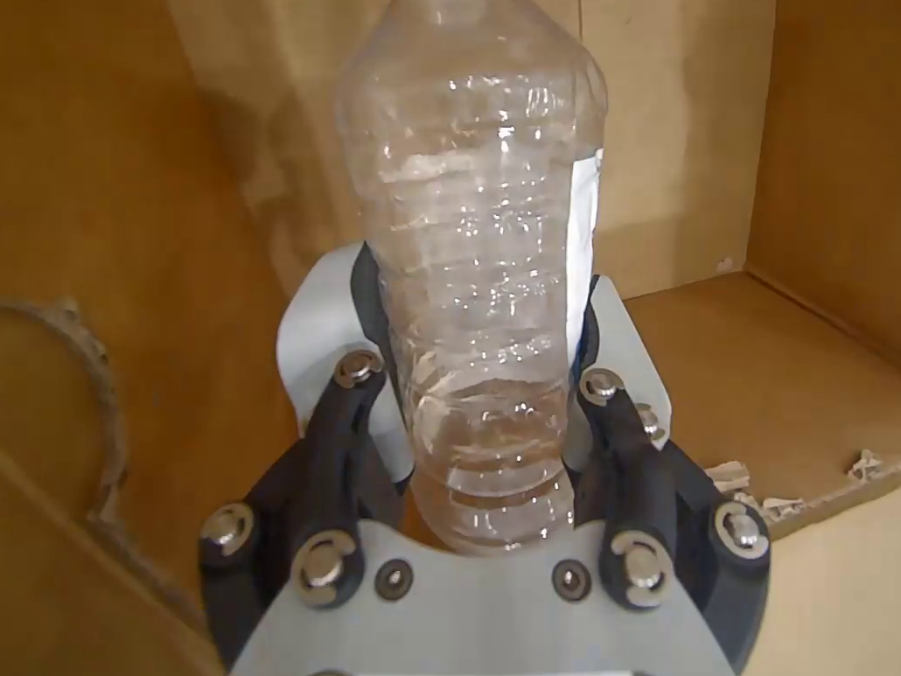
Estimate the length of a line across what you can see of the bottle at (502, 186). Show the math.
True size ≈ 5.4 cm
Opposite edges: (354, 186), (597, 186)
Size in pixels = 597 - 354 = 243 px
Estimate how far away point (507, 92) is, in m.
0.08
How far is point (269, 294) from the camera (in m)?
0.21
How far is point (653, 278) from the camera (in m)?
0.28
